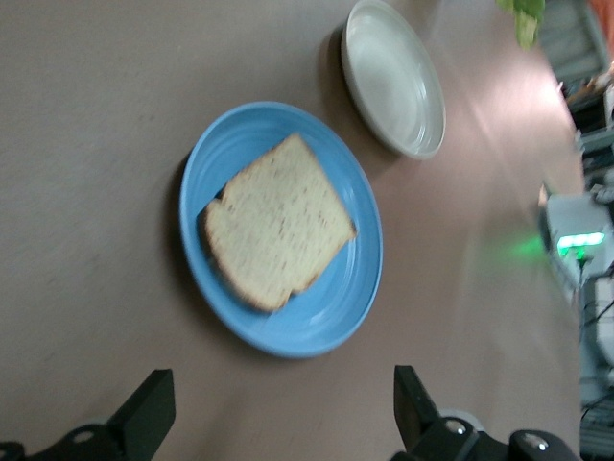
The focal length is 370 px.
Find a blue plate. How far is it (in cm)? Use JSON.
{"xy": [322, 316], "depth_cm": 31.5}
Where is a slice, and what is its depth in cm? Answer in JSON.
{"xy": [278, 225], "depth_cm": 28.9}
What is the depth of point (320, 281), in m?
0.325
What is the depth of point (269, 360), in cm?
28.2
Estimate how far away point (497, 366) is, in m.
0.536
